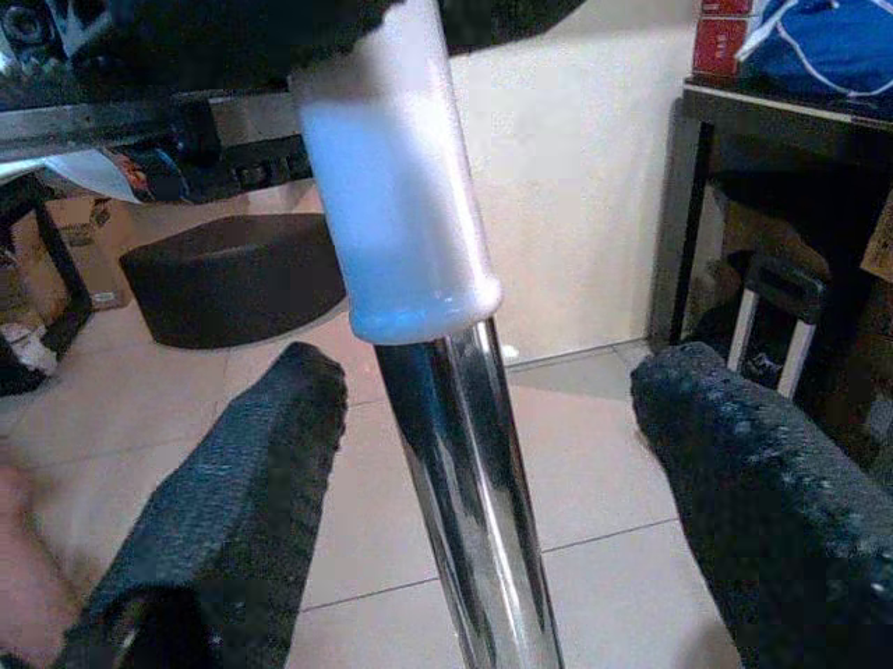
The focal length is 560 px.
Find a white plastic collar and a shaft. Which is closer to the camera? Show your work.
White plastic collar: at (396, 209), depth ≈ 8.1 cm
Shaft: at (468, 462), depth ≈ 10.5 cm
Comparison: 8.1 < 10.5
Closer: white plastic collar
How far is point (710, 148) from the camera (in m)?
1.082
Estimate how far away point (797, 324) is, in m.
0.877
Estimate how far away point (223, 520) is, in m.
0.061
